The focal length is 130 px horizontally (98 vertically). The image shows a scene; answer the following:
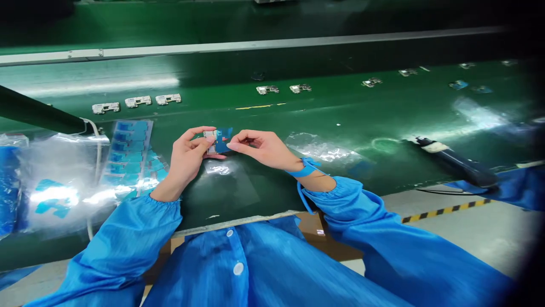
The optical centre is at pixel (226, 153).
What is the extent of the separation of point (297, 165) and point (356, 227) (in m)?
0.20

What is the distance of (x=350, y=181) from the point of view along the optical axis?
0.911ft

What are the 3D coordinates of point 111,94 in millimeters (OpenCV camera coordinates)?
(-326, -223, 378)

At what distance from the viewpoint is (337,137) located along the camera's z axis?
1.259 feet

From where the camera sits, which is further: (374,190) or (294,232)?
(294,232)

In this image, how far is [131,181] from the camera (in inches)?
12.28

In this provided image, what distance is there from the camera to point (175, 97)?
1.262ft

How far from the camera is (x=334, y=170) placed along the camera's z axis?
354mm

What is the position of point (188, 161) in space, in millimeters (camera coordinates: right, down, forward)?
(-68, 21, 241)

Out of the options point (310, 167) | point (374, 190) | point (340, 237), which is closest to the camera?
point (310, 167)

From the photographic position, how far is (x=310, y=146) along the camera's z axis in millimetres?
365

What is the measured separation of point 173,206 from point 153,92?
1.332 feet

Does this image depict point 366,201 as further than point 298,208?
No

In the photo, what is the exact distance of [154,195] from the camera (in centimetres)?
23.4

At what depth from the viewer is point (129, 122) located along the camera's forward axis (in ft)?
1.14

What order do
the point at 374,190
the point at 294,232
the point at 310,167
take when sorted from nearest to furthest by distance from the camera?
the point at 310,167, the point at 374,190, the point at 294,232

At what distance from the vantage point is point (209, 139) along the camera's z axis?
0.27 metres

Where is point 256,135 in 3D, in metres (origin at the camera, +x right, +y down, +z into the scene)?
(0.055, -0.044, 0.243)

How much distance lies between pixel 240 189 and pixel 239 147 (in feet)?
0.49

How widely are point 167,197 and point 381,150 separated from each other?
0.59 meters

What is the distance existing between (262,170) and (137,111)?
15.76 inches

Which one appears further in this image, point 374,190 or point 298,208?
point 374,190

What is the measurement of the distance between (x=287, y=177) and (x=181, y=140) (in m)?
0.28
